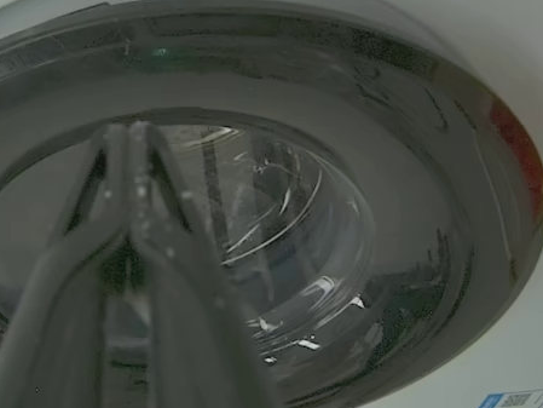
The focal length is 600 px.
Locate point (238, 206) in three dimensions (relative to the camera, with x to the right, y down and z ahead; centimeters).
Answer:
(-2.9, 0.2, 52.7)

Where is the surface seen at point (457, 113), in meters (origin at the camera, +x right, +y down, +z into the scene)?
(0.100, -0.052, 0.358)

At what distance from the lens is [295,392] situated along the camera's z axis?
587 mm

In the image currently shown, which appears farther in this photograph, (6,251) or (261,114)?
(6,251)

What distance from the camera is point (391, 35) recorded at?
306 millimetres

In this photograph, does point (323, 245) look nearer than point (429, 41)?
No

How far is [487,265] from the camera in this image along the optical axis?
0.479 m

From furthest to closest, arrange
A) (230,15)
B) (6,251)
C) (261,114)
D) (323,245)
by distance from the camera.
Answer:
(323,245) > (6,251) > (261,114) > (230,15)

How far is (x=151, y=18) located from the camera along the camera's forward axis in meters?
0.264

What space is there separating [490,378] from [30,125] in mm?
565

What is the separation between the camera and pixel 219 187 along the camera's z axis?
503 millimetres

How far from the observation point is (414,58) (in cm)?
32.0

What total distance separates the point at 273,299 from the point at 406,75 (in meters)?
0.305

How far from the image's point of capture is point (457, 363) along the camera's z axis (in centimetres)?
66.8

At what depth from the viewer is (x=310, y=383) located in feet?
1.941

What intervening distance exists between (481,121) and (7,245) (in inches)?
12.96

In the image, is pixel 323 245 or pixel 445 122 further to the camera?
pixel 323 245

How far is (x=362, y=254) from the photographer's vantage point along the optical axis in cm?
51.0

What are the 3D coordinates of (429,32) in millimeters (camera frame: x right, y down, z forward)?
(92, -103, 372)

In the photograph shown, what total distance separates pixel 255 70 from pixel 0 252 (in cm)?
25.5

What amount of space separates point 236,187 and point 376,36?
9.12 inches

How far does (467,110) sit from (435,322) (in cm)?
23.3

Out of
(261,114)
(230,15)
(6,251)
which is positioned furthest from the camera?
(6,251)
